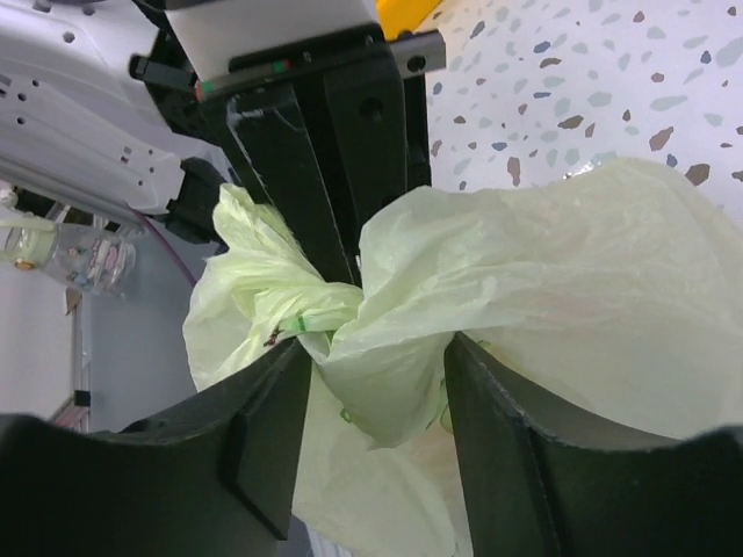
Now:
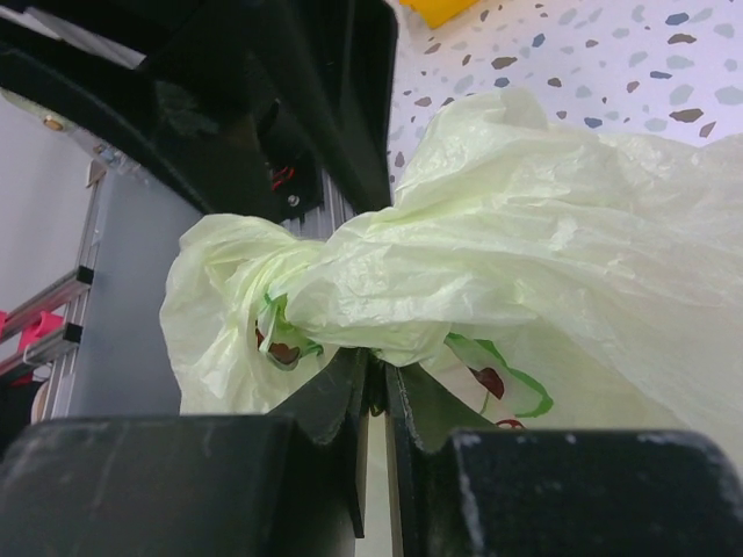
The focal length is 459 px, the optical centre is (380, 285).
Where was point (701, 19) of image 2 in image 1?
[561, 44]
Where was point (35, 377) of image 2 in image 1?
hidden
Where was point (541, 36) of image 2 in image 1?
[440, 85]
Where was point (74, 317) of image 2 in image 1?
hidden
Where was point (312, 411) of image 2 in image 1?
on the gripper
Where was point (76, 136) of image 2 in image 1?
[47, 270]
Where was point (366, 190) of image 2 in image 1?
moved
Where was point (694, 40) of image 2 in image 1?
[560, 61]
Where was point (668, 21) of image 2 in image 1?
[536, 51]
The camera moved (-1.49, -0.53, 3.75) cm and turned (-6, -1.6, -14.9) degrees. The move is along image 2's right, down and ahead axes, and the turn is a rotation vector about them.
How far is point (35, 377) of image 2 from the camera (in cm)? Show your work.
Same point in image 1: hidden, so can't triangulate
Depth by eye ≈ 79.7 cm
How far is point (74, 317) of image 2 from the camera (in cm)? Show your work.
Same point in image 1: hidden, so can't triangulate
Depth by eye ≈ 77.2 cm
